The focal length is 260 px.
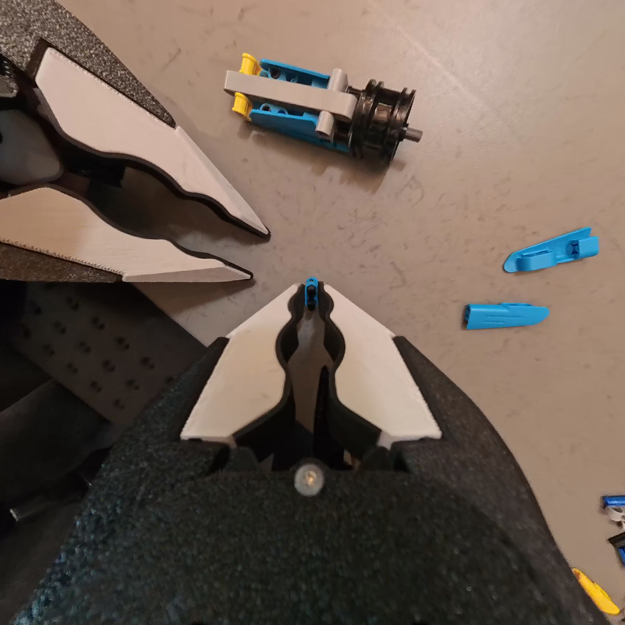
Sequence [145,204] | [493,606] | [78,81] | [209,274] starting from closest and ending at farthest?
[493,606]
[78,81]
[209,274]
[145,204]

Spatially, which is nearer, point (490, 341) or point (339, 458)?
point (490, 341)

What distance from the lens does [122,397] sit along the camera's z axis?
19.3 centimetres

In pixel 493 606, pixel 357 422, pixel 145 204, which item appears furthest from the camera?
pixel 145 204

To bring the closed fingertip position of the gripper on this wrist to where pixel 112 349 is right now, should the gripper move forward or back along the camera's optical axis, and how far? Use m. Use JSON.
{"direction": "forward", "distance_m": 0.031}

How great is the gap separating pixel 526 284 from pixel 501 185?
0.056 m

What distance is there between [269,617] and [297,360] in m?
0.148

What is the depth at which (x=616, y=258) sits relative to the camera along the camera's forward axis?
0.135 m

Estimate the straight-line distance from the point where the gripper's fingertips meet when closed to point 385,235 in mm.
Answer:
53

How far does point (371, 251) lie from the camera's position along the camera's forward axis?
0.156 metres

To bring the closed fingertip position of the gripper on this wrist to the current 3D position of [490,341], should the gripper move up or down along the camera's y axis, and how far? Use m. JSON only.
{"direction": "down", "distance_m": 0.033}

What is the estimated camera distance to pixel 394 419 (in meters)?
0.067

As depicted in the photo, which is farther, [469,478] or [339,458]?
[339,458]

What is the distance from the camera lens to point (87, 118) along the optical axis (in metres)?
0.097

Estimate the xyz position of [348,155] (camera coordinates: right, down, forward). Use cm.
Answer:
(2.0, -8.6, 14.4)

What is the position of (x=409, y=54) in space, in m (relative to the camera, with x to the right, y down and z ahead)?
(0.047, -0.125, 0.127)

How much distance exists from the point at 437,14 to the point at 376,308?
14.3 cm

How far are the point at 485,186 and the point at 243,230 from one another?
0.450ft

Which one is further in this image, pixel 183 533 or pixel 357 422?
pixel 357 422

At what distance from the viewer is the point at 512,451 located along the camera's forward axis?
0.574 ft

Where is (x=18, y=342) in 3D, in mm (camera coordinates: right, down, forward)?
(-218, 22, 194)

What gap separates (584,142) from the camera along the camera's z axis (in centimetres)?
12.5

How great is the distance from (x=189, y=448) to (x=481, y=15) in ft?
0.672

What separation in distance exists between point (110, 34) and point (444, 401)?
0.804ft

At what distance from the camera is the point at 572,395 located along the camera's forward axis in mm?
159

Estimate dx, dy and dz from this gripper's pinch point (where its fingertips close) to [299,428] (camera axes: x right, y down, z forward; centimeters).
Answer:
(-0.9, 10.0, 4.1)

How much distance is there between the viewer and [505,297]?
15.0cm
